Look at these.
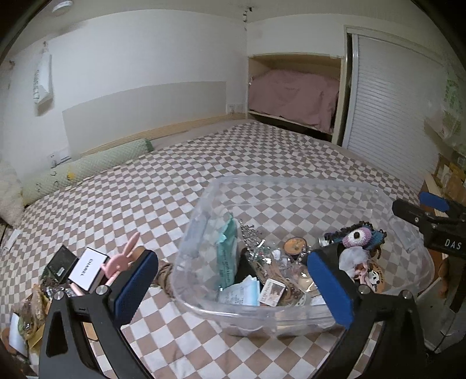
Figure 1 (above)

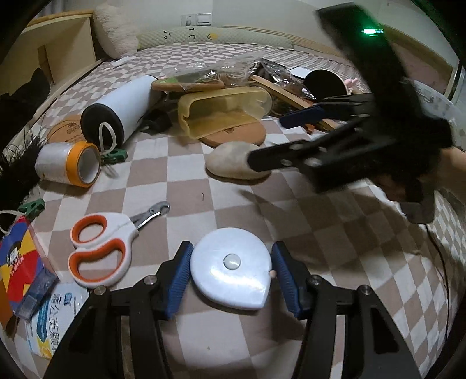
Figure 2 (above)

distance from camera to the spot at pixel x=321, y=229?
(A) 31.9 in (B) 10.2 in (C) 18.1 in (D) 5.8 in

(D)

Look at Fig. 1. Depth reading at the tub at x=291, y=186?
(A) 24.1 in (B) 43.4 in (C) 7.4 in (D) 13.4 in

(D)

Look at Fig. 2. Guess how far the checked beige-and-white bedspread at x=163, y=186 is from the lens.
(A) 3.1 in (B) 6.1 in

(B)

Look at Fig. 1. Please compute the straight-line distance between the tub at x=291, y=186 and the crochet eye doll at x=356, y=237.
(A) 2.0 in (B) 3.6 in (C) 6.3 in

(C)

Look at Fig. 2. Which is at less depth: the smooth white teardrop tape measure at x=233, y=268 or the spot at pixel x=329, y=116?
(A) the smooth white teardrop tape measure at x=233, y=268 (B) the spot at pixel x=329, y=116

(A)

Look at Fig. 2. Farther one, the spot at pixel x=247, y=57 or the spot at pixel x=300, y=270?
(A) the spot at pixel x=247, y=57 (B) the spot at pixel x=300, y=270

(A)

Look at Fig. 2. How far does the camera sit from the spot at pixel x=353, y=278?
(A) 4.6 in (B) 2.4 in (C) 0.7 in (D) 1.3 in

(A)

